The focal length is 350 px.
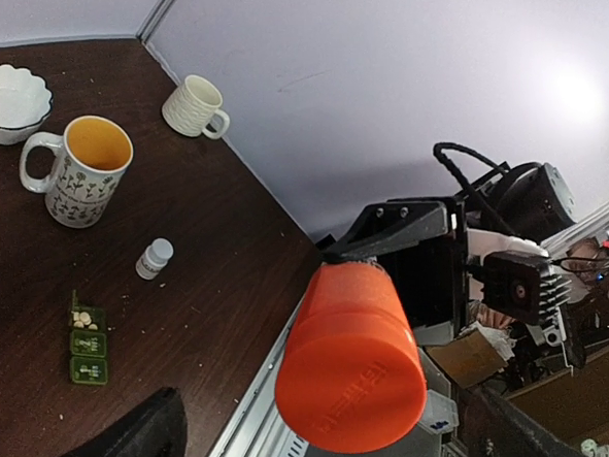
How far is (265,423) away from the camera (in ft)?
1.399

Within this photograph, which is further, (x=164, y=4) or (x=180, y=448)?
(x=164, y=4)

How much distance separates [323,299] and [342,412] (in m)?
0.043

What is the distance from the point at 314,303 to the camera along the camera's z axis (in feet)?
0.427

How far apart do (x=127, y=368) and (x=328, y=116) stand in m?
0.597

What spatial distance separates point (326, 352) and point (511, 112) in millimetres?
681

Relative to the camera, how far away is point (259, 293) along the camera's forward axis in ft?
1.865

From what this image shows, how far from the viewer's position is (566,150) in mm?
563

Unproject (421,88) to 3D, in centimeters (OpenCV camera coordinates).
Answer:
(23.0, -28.0, 62.4)

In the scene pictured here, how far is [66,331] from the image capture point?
0.313 metres

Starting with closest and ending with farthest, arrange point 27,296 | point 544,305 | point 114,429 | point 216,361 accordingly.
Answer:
point 114,429 → point 544,305 → point 27,296 → point 216,361

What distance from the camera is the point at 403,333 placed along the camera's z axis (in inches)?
4.24

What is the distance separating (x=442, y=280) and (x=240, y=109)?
673 mm

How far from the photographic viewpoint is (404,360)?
0.097m

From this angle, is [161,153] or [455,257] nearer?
[455,257]

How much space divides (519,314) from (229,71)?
76.1 centimetres

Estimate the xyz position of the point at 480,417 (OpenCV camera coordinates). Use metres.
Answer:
(0.050, 0.054, 0.080)

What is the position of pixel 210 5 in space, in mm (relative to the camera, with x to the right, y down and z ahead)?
(-225, -518, 679)

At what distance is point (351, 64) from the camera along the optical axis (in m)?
0.649

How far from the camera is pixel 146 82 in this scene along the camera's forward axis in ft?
2.116

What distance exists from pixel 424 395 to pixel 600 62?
76.6 cm

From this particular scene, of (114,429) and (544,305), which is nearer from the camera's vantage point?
(114,429)

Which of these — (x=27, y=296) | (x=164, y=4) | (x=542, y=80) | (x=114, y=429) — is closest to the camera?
(x=114, y=429)
